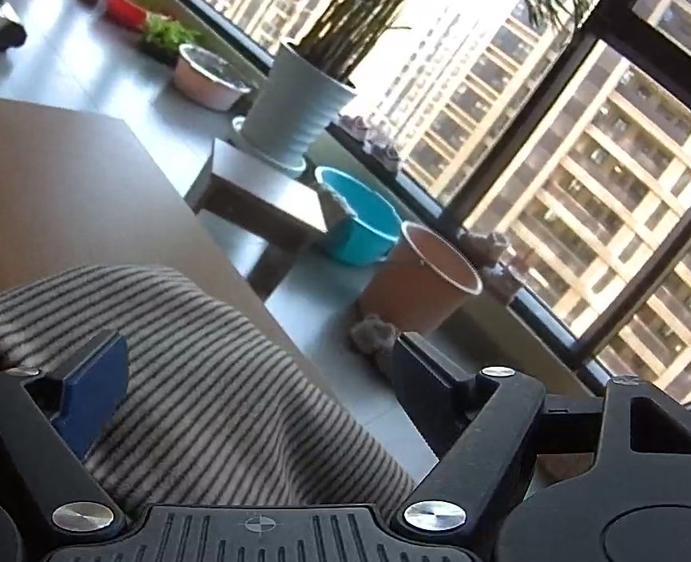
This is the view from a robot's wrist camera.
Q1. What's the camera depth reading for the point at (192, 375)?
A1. about 19cm

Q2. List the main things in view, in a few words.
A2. Striped fabric, table, stool, pots, basins, plants, windows, gripper

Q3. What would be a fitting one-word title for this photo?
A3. Indoors

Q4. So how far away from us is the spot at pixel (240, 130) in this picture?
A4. about 207cm

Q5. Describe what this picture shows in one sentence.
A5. A black gripper is held over striped fabric on a brown table, with plant pots, tubs and a small stool on the floor beside large windows facing tall buildings.

